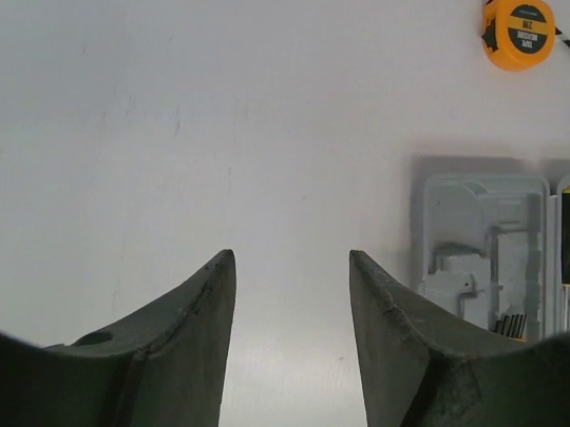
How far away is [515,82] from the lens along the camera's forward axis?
0.353 m

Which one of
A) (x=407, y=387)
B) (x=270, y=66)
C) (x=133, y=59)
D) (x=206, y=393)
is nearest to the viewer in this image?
(x=407, y=387)

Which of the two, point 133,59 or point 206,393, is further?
point 133,59

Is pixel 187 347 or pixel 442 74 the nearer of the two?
pixel 187 347

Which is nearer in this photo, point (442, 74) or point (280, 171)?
point (280, 171)

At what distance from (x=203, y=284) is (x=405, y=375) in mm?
58

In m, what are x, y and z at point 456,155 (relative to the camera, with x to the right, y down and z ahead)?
(0.145, -0.049, 0.342)

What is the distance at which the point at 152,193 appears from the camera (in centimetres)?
28.9

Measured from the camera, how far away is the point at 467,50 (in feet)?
1.119

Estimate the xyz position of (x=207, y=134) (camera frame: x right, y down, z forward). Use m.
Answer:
(-0.055, -0.057, 0.296)

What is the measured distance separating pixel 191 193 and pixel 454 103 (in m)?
0.228

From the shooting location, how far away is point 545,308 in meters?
0.344

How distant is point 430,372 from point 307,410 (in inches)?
11.46

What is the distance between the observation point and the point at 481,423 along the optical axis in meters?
0.050

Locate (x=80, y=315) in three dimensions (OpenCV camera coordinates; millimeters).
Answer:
(-138, 69, 281)

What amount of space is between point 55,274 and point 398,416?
0.868 feet

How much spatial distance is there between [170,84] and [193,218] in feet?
0.314

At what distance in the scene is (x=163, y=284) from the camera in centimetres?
29.2

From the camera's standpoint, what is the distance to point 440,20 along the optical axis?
33.5 cm

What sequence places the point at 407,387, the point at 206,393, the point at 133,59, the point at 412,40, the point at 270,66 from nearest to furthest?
the point at 407,387 → the point at 206,393 → the point at 133,59 → the point at 270,66 → the point at 412,40

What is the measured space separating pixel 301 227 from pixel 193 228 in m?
0.080

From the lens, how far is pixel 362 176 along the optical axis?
323 millimetres

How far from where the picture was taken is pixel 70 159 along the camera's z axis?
277mm
